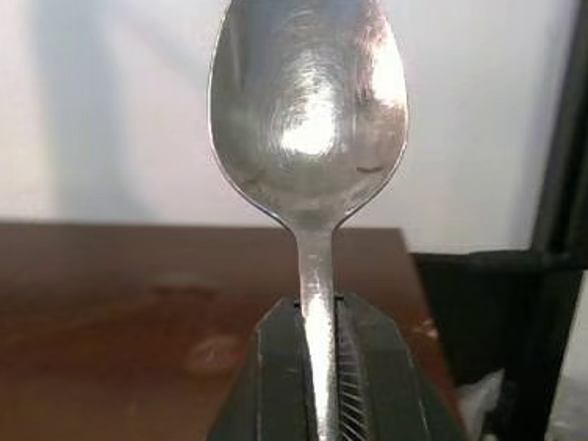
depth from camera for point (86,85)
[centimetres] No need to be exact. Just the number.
82
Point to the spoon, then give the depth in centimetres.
(310,78), 12 centimeters
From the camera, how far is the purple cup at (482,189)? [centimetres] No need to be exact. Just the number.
Purple cup not visible
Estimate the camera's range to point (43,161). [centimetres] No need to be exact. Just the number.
86
